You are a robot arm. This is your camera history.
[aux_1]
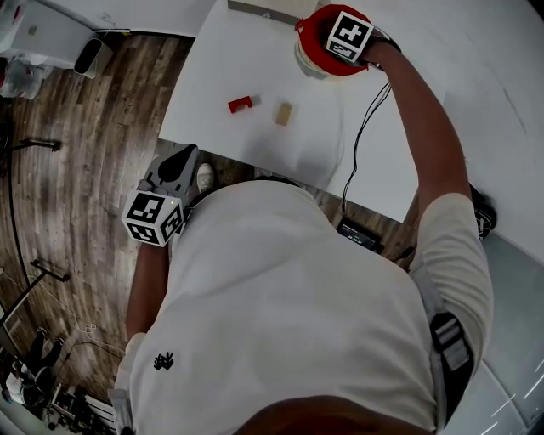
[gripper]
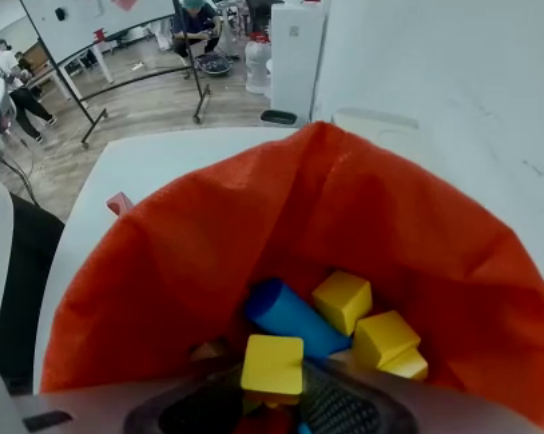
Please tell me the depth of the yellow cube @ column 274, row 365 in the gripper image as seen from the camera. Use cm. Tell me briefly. Somewhere near 8.6 cm.
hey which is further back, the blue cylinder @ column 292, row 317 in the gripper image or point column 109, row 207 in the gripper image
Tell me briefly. Probably point column 109, row 207 in the gripper image.
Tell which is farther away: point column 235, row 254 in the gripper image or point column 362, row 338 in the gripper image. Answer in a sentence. That would be point column 362, row 338 in the gripper image.
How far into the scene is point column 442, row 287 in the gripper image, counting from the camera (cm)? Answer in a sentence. Its depth is about 6.6 cm.
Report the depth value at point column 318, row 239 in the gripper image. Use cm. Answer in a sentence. It's about 7.4 cm away.
